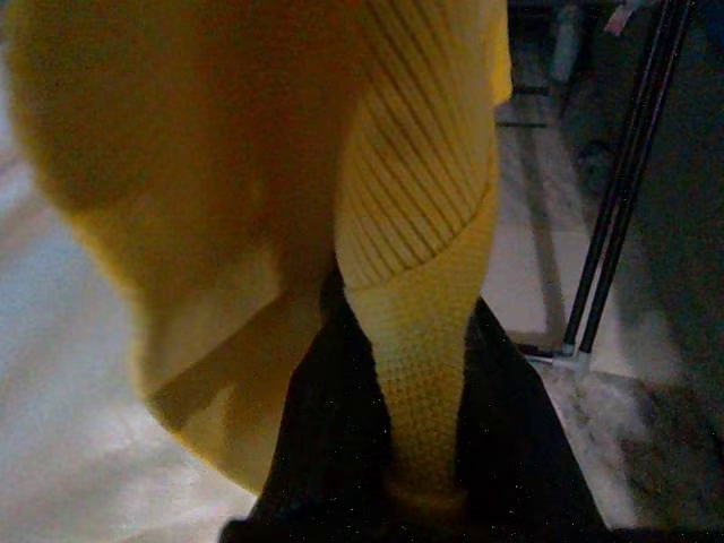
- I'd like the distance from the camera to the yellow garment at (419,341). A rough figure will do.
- About 0.06 metres from the camera.
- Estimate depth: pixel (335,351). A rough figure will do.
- Close to 0.06 metres.
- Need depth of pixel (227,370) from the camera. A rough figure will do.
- Looks like 0.09 metres.
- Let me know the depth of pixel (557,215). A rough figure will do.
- The camera is 0.93 metres from pixel (557,215).
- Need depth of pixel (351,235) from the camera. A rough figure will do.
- It's roughly 0.06 metres from the lens.
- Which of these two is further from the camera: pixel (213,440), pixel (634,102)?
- My answer is pixel (634,102).
